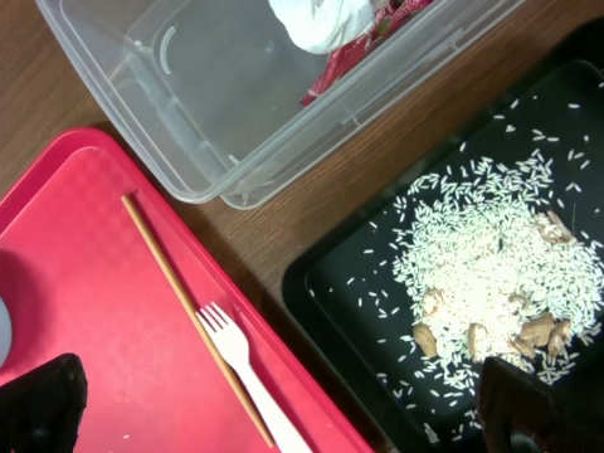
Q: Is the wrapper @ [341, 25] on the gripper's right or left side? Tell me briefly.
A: I'm going with right.
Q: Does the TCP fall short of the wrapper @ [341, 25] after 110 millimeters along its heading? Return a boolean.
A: true
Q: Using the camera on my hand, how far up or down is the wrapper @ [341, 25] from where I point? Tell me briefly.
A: 80 millimeters up relative to the gripper axis.
